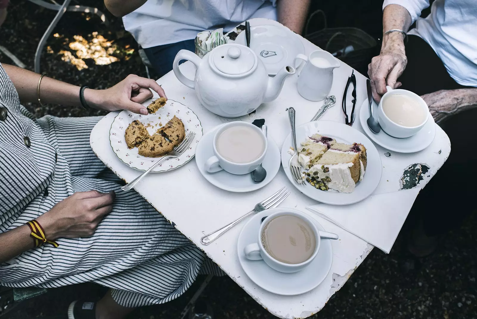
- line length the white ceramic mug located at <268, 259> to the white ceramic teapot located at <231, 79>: 34.2 cm
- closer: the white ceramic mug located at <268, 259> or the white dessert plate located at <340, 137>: The white ceramic mug
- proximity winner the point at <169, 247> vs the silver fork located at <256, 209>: The silver fork located at <256, 209>
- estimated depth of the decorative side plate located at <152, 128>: 98.6 cm
